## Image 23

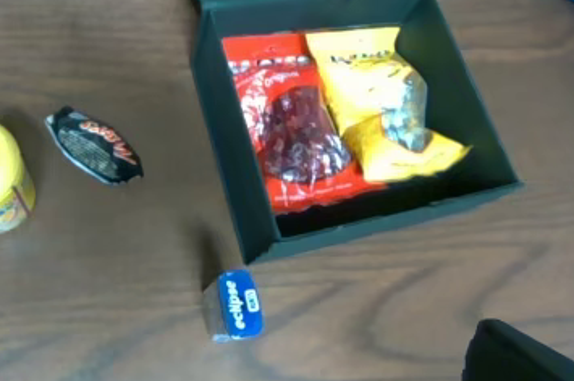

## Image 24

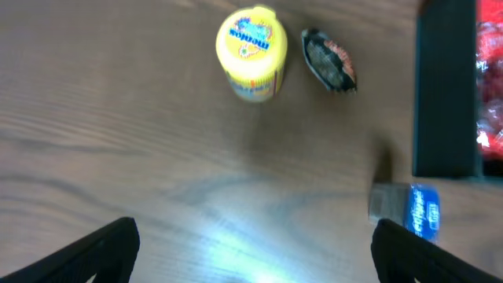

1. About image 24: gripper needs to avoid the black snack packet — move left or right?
left
